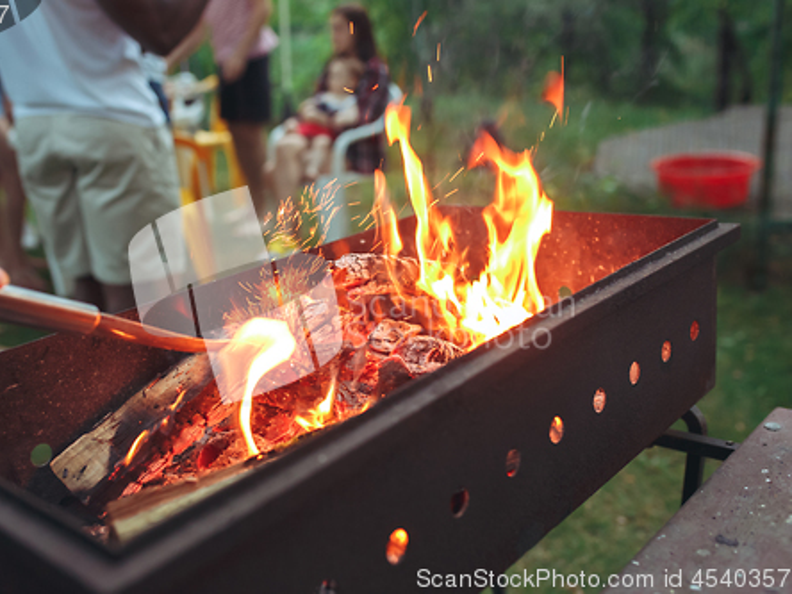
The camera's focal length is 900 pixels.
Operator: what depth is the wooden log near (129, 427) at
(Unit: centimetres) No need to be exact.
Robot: 77 centimetres
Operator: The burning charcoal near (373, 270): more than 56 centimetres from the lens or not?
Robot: yes
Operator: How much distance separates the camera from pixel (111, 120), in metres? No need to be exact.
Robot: 1.19 metres
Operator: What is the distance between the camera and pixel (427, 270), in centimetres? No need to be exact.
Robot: 94 centimetres
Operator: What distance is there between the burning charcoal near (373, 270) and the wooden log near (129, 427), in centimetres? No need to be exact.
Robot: 29 centimetres
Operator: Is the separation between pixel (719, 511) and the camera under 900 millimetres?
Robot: yes
